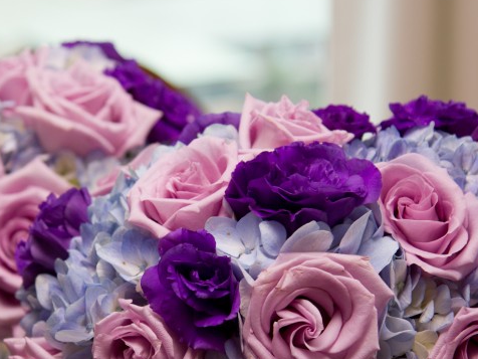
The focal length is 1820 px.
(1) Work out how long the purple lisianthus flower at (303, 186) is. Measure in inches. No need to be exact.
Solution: 3 in
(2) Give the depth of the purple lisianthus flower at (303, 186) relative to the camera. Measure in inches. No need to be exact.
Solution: 33 in
